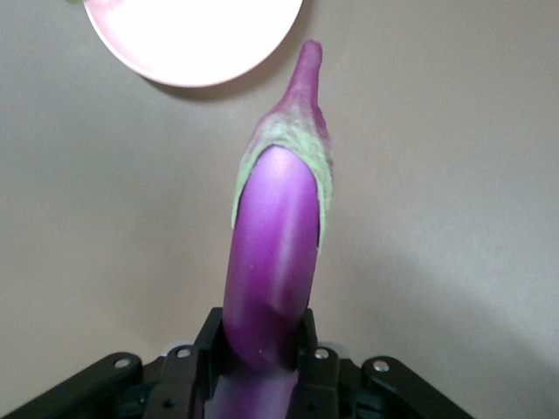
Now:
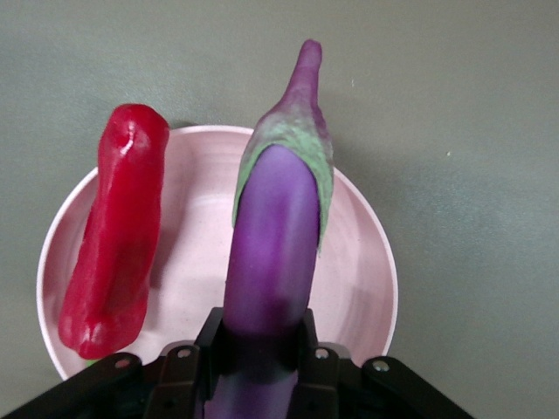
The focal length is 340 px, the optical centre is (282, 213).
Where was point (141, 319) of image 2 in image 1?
out of view
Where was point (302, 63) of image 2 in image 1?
moved
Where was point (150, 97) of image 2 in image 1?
out of view
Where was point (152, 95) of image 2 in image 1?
out of view
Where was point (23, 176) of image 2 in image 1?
out of view
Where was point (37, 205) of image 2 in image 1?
out of view
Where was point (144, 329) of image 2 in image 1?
out of view
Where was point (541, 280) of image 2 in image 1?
[414, 59]
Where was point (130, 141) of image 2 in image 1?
out of view
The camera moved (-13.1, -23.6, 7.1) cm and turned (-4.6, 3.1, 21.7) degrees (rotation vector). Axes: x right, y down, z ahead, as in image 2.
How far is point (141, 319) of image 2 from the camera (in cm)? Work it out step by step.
In image 1: out of view, so can't triangulate
Depth by eye ≈ 18.7 cm
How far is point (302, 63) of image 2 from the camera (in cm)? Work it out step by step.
In image 1: it moved, so can't triangulate
Depth by eye ≈ 12.9 cm
